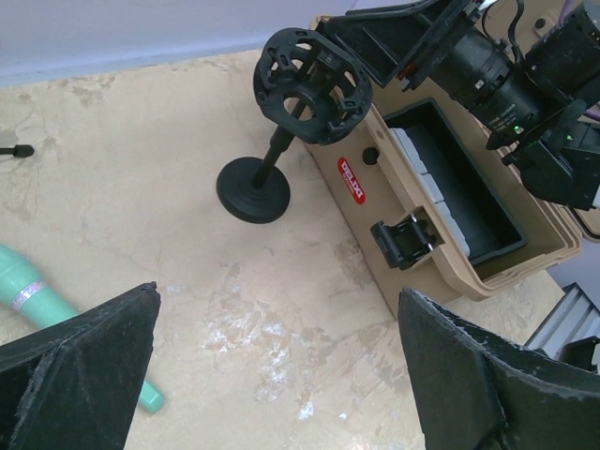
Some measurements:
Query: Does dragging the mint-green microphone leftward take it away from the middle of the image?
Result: yes
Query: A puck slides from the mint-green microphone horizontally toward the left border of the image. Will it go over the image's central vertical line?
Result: no
